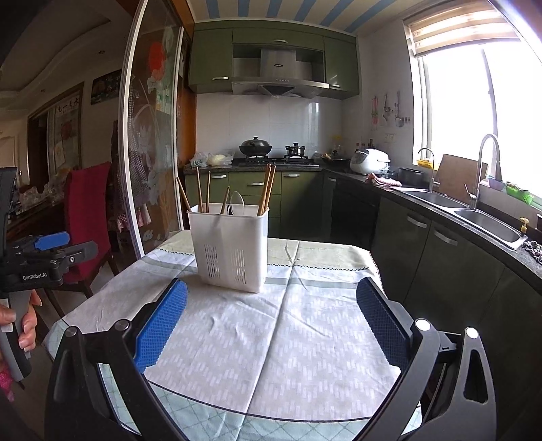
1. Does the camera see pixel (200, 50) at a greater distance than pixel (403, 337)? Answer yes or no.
Yes
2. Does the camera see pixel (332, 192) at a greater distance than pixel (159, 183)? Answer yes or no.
Yes
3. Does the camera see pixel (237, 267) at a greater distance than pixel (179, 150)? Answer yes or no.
No
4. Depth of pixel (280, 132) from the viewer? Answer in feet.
7.2 feet
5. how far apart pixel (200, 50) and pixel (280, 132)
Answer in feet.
4.2 feet
